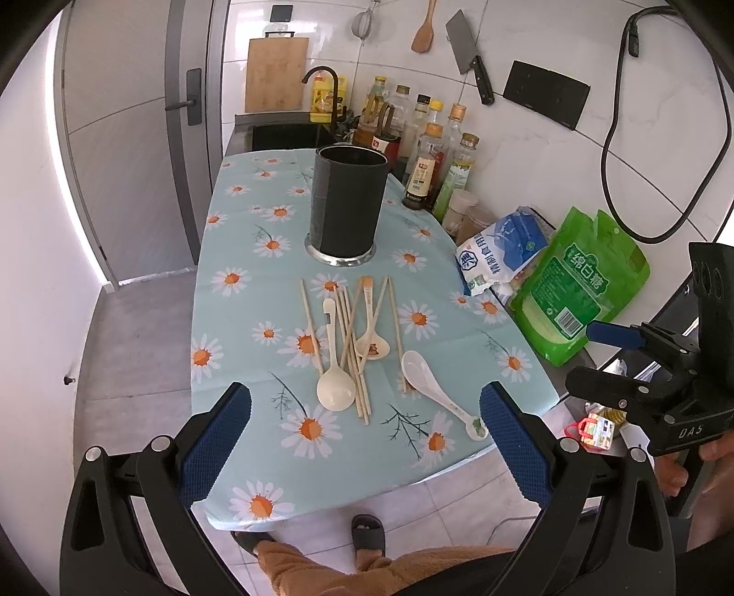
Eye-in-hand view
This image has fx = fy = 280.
- Tell me the distance from the viewpoint to the green sugar bag near (x=578, y=287).
- I'd say 0.324 m.
- Tell me the distance from the viewpoint to the faucet near (x=335, y=94).
- About 0.914 m from the camera.
- Identify whichever of the black cylindrical utensil holder near (x=347, y=205) and the blue-white salt bag near (x=503, y=250) lies farther from the camera.
- The farther one is the blue-white salt bag.
- between the point at (x=225, y=104) and the cream spoon near (x=334, y=367) which is further from camera
- The more distant is the point at (x=225, y=104).
- please estimate depth for the white ceramic spoon near (x=436, y=390)
- Somewhere near 0.317 m.
- How far does the camera sit from the bear-print spoon near (x=373, y=339)?
- Somewhere near 0.354 m.
